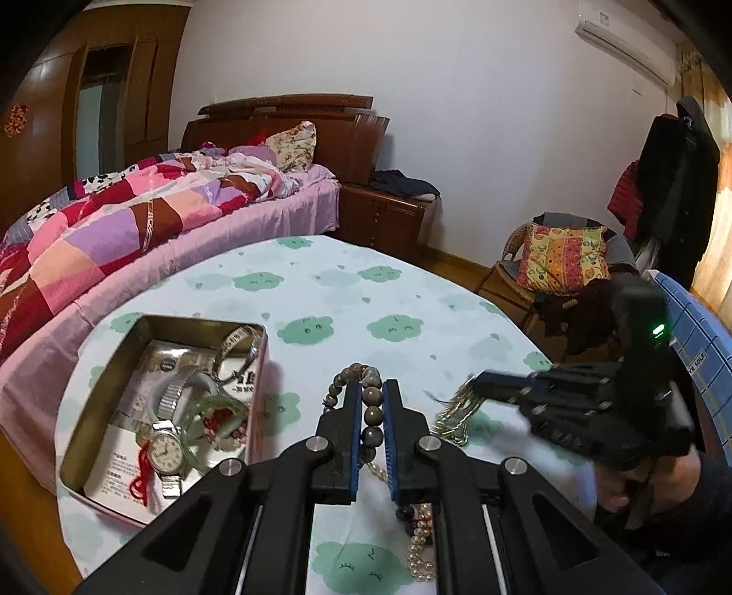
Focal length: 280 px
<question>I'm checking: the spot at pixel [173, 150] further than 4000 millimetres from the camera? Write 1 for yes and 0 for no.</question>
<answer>0</answer>
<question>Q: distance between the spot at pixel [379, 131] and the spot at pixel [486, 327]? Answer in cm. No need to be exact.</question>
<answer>163 centimetres or so.</answer>
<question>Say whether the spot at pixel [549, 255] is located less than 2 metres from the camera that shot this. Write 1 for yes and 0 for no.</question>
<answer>1</answer>
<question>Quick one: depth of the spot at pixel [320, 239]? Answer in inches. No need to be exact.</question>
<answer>It's 20 inches away.</answer>
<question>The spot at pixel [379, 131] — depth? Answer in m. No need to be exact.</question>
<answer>About 1.50 metres.</answer>
